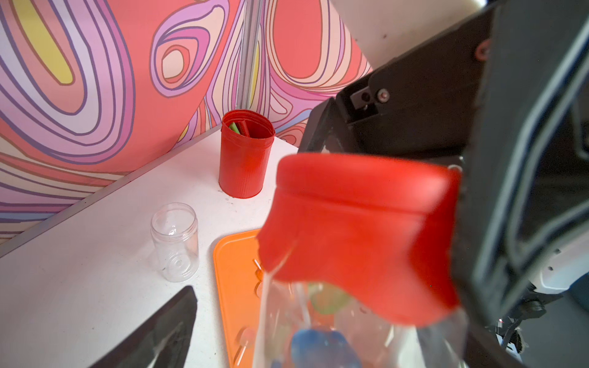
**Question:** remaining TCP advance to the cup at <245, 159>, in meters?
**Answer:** 0.316 m.

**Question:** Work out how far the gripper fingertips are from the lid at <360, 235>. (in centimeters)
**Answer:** 6.5 cm away.

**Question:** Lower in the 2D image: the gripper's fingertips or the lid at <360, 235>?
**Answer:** In the 2D image, the gripper's fingertips appear lower than the lid at <360, 235>.

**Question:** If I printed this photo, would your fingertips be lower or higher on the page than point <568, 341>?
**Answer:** The fingertips are higher in the photo.

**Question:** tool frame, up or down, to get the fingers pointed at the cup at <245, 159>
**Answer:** In the tool frame, pointing straight at the cup at <245, 159> requires the gripper to move down.

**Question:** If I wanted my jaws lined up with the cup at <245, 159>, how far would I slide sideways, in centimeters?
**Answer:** 9.8 cm to the left to line up with the cup at <245, 159>.

